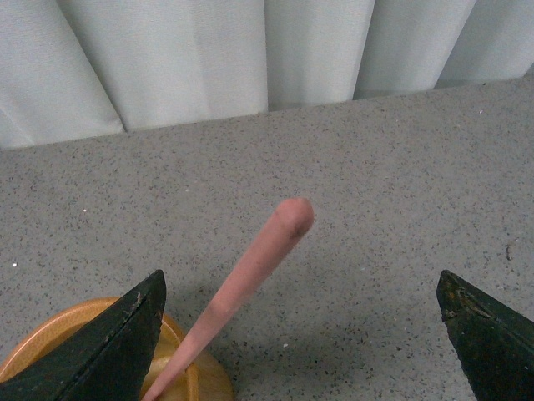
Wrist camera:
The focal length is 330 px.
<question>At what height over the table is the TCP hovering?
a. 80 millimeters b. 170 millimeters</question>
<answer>b</answer>
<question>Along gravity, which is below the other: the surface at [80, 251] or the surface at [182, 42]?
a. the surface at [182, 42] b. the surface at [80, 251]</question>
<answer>b</answer>
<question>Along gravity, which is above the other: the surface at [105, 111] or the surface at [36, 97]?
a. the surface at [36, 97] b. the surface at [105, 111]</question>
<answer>a</answer>
